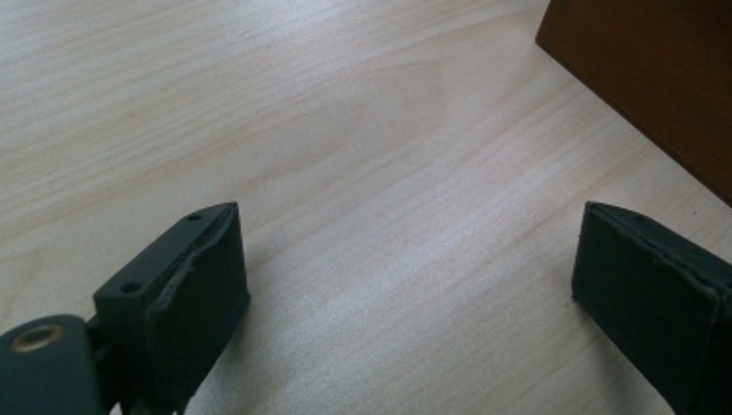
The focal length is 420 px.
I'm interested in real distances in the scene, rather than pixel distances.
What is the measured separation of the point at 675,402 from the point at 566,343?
0.03 meters

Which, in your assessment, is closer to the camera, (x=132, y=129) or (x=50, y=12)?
(x=132, y=129)

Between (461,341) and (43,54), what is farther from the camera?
(43,54)

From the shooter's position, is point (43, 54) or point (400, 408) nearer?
point (400, 408)

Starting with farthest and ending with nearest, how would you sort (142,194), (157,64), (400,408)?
(157,64)
(142,194)
(400,408)

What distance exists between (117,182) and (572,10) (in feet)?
0.47

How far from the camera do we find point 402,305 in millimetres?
101

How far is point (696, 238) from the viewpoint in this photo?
4.25 inches

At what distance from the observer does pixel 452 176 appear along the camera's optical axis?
0.384 feet

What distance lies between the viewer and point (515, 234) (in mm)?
109

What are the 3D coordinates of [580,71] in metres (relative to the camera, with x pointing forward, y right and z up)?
(0.132, 0.069, 0.044)

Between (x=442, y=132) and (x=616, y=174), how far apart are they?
0.05 metres

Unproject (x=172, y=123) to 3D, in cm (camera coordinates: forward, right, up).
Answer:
(12.6, -5.9, 2.6)

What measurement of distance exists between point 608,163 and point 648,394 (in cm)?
6.1

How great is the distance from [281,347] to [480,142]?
0.08 metres

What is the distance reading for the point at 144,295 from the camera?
0.190 feet

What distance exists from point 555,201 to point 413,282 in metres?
0.05

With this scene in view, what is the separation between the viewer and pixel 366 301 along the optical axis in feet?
0.33

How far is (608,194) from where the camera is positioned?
11.4 cm

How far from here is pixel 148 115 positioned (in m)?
0.13

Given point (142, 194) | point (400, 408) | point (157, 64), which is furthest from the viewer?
point (157, 64)

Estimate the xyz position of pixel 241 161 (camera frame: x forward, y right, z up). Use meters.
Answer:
(0.120, -0.036, 0.013)

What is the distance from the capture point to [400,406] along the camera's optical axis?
9.0 centimetres
